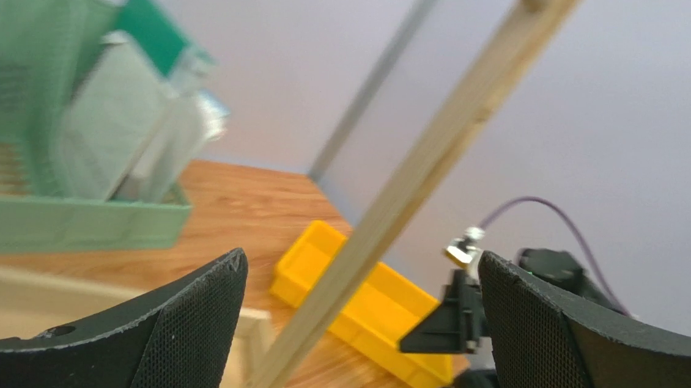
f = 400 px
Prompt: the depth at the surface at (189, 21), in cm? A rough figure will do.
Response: 76 centimetres

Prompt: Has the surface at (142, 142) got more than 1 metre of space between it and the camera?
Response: no

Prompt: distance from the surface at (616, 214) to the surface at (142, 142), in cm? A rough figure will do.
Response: 84 centimetres

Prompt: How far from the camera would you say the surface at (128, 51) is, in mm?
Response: 573 millimetres

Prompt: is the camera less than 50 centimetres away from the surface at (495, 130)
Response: no

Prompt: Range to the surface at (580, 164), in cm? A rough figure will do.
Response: 80 centimetres

